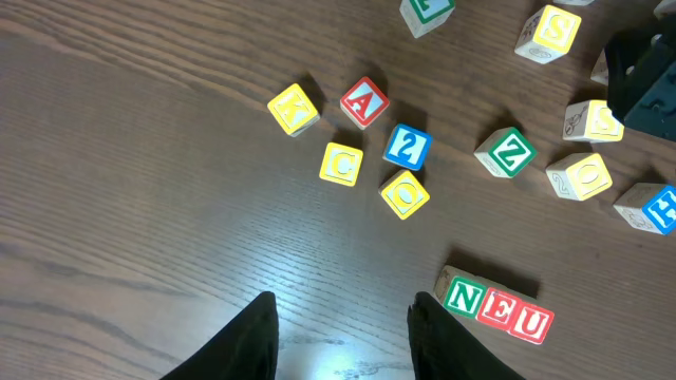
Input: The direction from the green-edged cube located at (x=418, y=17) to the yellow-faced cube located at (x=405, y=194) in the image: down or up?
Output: Down.
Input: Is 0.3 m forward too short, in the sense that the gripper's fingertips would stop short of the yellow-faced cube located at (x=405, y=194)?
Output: No.
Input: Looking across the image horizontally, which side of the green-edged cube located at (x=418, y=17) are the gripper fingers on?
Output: Left.
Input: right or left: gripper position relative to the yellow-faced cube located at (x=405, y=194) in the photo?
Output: Left.
